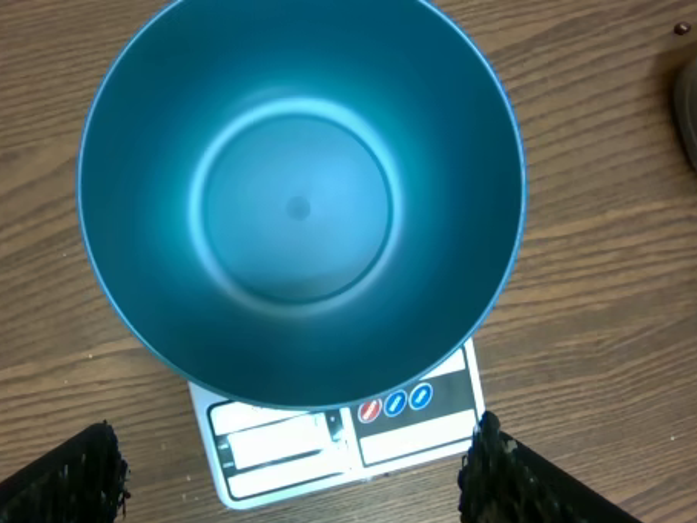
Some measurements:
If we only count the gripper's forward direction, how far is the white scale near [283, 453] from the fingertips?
0.127 m.
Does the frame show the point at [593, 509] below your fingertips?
Yes.
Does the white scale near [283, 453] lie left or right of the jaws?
Left.
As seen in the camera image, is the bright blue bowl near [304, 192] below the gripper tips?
No.
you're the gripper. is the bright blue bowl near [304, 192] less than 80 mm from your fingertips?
No.
